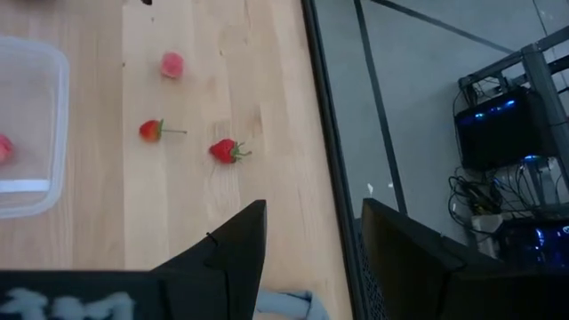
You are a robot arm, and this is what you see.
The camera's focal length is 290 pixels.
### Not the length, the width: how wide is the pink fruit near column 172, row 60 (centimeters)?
About 2.8 cm

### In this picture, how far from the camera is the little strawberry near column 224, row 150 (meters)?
About 0.379 m

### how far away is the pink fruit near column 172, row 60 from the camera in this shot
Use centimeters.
About 38.3 cm

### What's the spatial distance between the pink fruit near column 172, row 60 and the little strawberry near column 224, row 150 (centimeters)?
About 13.9 cm

